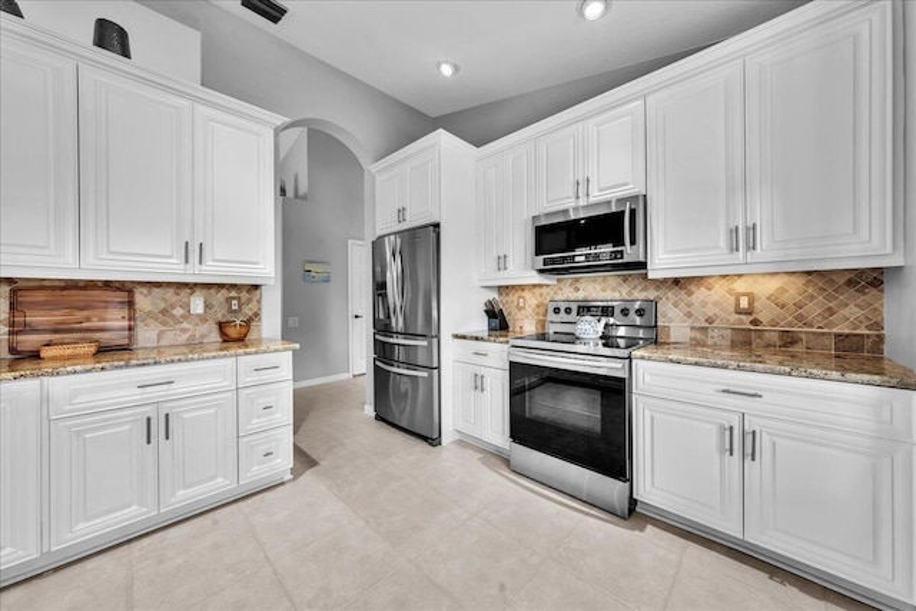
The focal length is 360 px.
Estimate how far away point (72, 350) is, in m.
1.950
